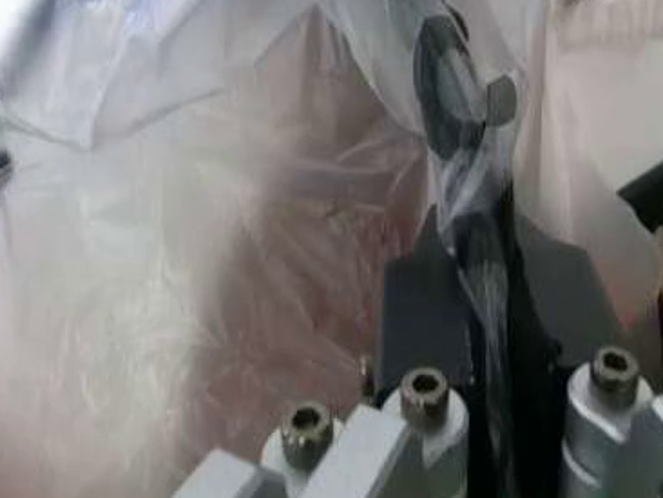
[request] how far past the surface at [442, 426] is the surface at [538, 259], depth-wise
I need it in centimeters. Return JSON.
[reply] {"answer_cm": 2.1}
[request] What's the camera's distance to the surface at [524, 270]? I need it in centimeters. Return JSON.
[reply] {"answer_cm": 10.3}
[request] What's the camera's distance to the surface at [609, 363]? I need it in centimeters. Return JSON.
[reply] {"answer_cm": 8.5}
[request] Please determine how far apart the surface at [524, 270] and the surface at [444, 334] are. I need it in centimeters. Return JSON.
[reply] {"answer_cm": 1.9}
[request] How far from the camera would you say the surface at [544, 332] is? I need it in centimeters. Return JSON.
[reply] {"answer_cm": 9.2}
